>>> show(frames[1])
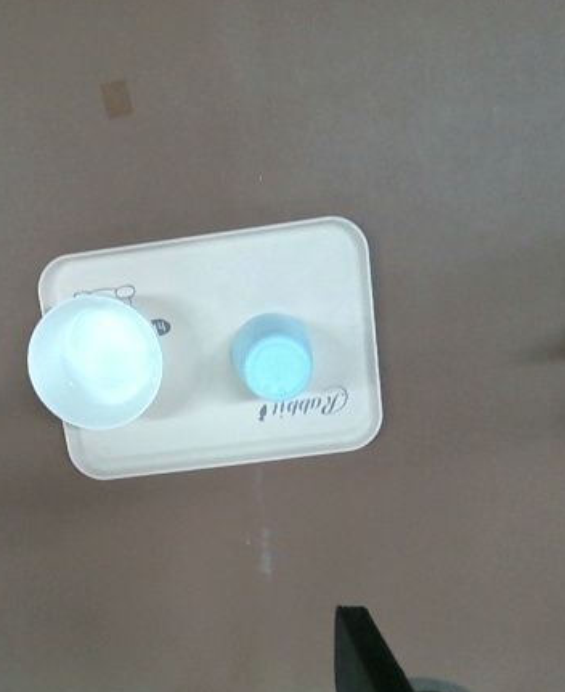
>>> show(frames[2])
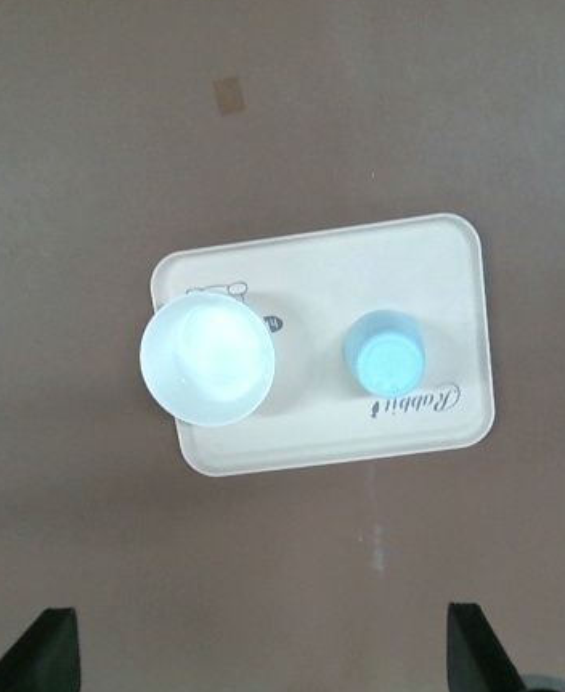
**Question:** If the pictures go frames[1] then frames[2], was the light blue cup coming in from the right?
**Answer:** no

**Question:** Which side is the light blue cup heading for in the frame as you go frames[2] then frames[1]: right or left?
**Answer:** left

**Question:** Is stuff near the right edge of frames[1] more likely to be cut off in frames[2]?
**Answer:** yes

